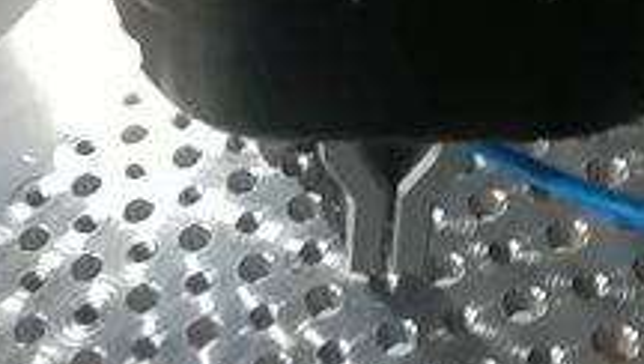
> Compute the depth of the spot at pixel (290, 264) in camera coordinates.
21.5 cm
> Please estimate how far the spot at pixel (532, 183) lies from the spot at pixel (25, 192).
13.6 cm
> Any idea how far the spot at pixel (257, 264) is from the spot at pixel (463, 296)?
5.0 cm
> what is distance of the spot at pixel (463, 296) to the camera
20.0 cm
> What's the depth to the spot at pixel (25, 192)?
25.0 cm
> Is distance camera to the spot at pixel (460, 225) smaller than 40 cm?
yes
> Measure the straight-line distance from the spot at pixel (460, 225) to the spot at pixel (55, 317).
10.1 cm
